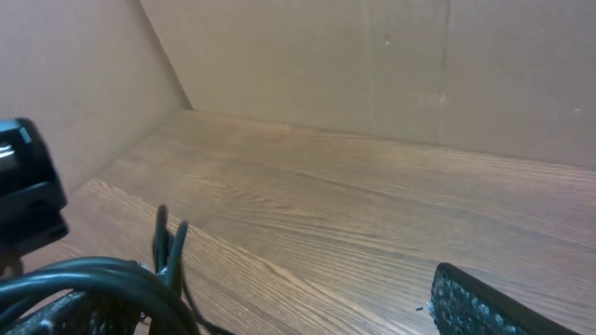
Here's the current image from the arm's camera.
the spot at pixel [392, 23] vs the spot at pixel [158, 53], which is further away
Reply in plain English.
Of the spot at pixel [392, 23] and the spot at pixel [158, 53], the one sitting further away is the spot at pixel [158, 53].

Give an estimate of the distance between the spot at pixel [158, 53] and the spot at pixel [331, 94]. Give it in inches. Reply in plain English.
Taking depth into account, the spot at pixel [158, 53] and the spot at pixel [331, 94] are 26.2 inches apart.

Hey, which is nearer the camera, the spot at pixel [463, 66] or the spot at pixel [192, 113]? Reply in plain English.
Of the spot at pixel [192, 113] and the spot at pixel [463, 66], the one nearer the lens is the spot at pixel [463, 66].

